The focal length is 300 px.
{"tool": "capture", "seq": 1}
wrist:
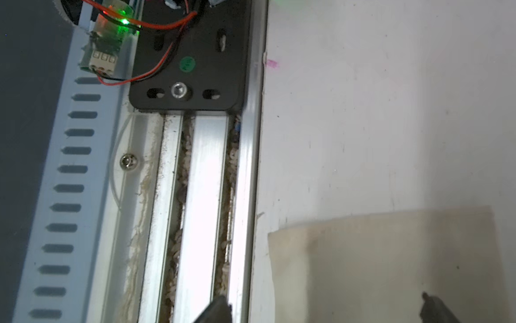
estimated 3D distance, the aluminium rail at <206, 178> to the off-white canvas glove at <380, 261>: 113mm
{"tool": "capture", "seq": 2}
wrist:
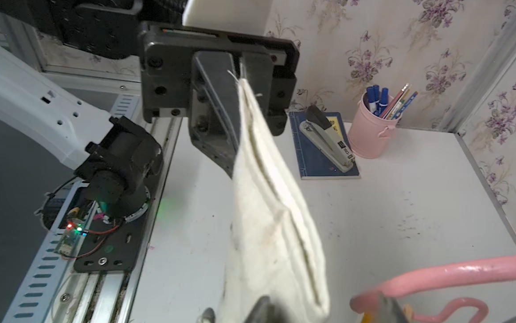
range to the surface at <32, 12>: 261mm
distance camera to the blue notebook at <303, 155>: 632mm
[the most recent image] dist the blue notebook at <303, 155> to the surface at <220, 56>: 468mm
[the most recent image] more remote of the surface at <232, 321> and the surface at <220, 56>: the surface at <220, 56>
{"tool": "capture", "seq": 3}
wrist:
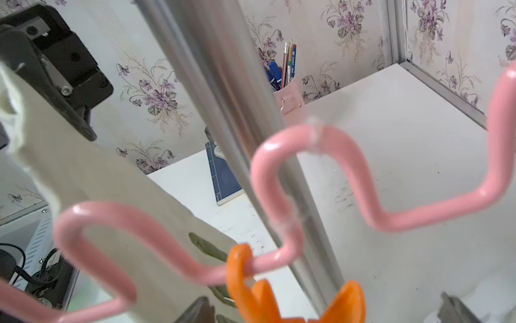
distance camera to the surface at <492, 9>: 383mm
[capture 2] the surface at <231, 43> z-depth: 194mm
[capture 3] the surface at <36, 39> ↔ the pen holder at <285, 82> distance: 378mm
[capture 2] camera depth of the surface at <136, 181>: 434mm
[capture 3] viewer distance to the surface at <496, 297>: 247mm
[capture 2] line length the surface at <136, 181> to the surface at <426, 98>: 721mm
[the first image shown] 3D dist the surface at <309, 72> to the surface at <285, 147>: 49mm
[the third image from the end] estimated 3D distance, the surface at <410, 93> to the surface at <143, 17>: 179mm
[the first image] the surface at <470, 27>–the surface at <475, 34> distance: 6mm
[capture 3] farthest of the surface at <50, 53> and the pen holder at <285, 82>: the pen holder at <285, 82>
